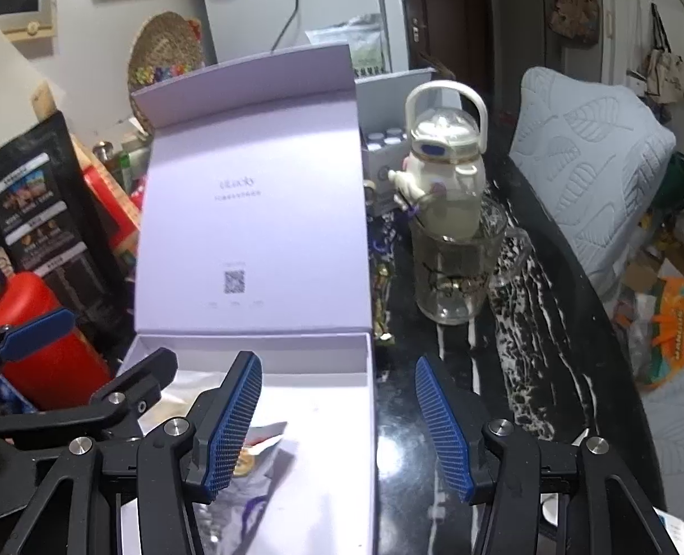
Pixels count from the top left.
Q: what is distance of the point at [253, 217] to the camera
A: roughly 11.3 inches
Q: The point at [470, 316] is how far from the camera?
A: roughly 12.7 inches
Q: Checking: how far is the point at [369, 360] from my camera right now?
A: roughly 9.6 inches
Q: Looking at this photo, what's the depth of the point at [152, 225]?
A: roughly 11.8 inches
Q: So how far away from us is the point at [233, 129] in this picture?
A: roughly 12.0 inches
Q: Please estimate how far the point at [233, 129] lies from the point at [406, 413].
A: roughly 12.0 inches
